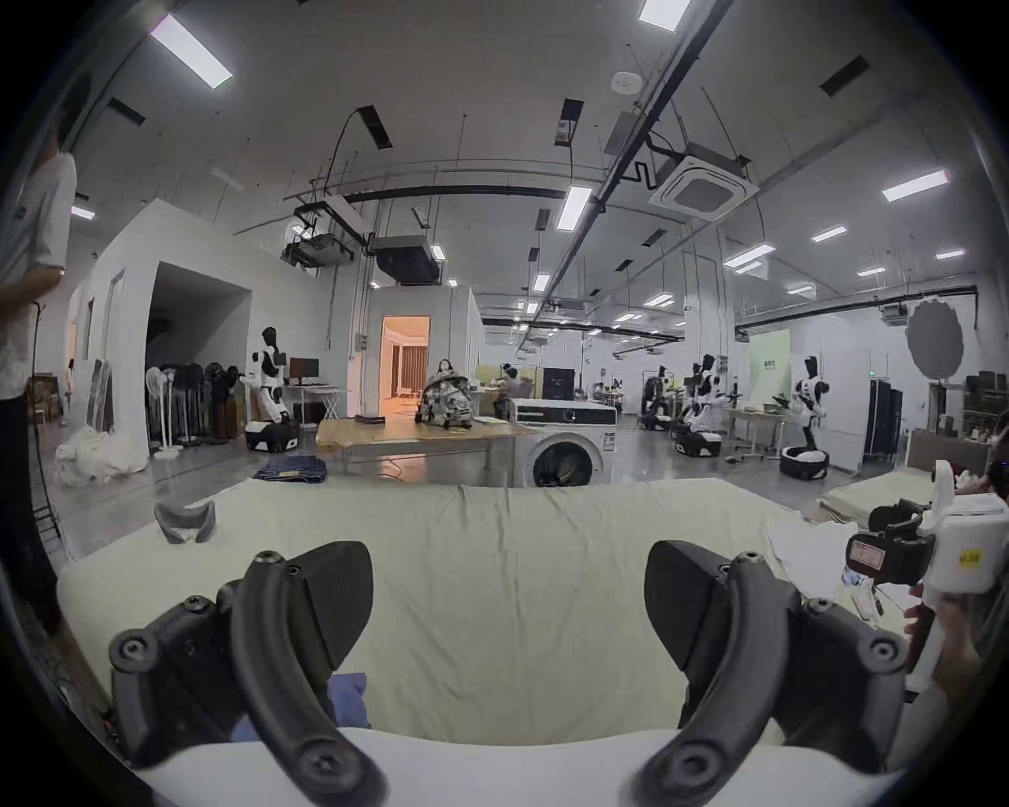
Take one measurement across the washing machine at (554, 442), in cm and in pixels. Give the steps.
Physical size ≈ 57.9 cm
Edges: (515, 442), (615, 442)
Size in pixels = 615 − 515 = 100 px
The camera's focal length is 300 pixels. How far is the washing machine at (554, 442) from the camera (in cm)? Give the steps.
Distance = focal length × physical size ÷ size in pixels = 300 × 57.9 ÷ 100 = 173.7 cm
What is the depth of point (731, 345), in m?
5.67
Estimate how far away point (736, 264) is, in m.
4.04
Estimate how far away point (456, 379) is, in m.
1.50
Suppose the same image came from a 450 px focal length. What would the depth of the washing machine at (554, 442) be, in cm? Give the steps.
Distance = focal length × physical size ÷ size in pixels = 450 × 57.9 ÷ 100 = 260.6 cm
